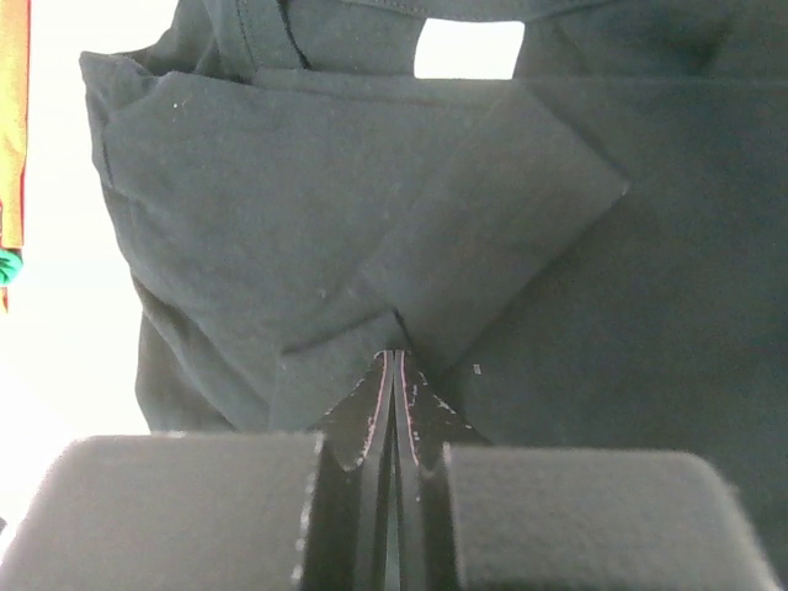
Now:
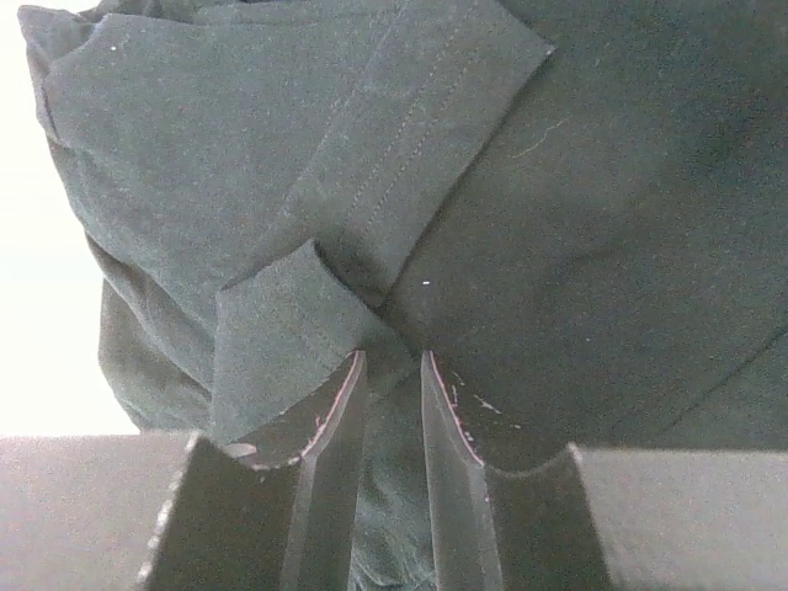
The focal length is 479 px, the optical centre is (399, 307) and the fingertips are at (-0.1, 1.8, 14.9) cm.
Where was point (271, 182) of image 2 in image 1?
[326, 251]
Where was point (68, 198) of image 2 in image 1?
[117, 240]
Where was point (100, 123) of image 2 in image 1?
[156, 175]
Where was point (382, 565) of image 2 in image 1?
out of view
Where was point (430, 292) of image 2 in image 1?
[483, 378]
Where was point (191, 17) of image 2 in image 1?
[251, 78]
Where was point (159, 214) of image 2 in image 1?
[209, 268]
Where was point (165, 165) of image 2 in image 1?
[217, 221]
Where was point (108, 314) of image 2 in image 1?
[147, 351]
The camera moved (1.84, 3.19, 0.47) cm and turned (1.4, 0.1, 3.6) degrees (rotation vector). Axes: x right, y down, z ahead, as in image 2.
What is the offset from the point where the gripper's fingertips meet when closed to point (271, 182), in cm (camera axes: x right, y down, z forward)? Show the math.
Same point in image 1: (326, 251)
Lens distortion: small
Corrected for the turn = (326, 251) rotated by (-1.4, -0.1, -3.6) degrees = (322, 268)
Disparity in y = 268 - 182 = 86 px
Pixels from centre = 268 - 307 = -39 px
Depth = (focal length × move down - pixels from centre × move ahead) / disparity = (479 × 3.19 - (-39) × 0.47) / 86 = (1528.01 - (-18.33)) / 86 = 1546.34 / 86 = 18.0 cm
Right of the camera = (x - centre x) × depth / focal length = (271 - 399) × 18.0 / 479 = -4.8 cm
Down from the camera = (y - centre y) × depth / focal length = (182 - 307) × 18.0 / 479 = -4.7 cm
Offset = (right, down, depth) - fingertips = (-4.8, -4.7, 18.0) - (-0.1, 1.8, 14.9) = (-4.7, -6.5, 3.1) cm
Between the fingers? no
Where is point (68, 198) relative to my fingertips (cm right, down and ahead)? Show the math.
Same point in image 1: (117, 240)
Lens distortion: small
Corrected for the turn = (117, 240) rotated by (-1.4, -0.1, -3.6) degrees = (113, 270)
Disparity in y = 270 - 198 = 72 px
Pixels from centre = 270 - 307 = -37 px
Depth = (focal length × move down - pixels from centre × move ahead) / disparity = (479 × 3.19 - (-37) × 0.47) / 72 = (1528.01 - (-17.39)) / 72 = 1545.4 / 72 = 21.5 cm
Right of the camera ≈ -15.2 cm
Down from the camera ≈ -5.0 cm
Offset = (right, down, depth) - fingertips = (-15.2, -5.0, 21.5) - (-0.1, 1.8, 14.9) = (-15.1, -6.8, 6.6) cm
Between the fingers? no
